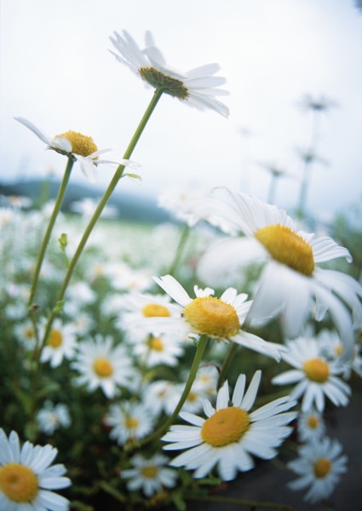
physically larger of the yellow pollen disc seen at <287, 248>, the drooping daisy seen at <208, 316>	The drooping daisy
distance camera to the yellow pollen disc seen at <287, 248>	13.7 cm
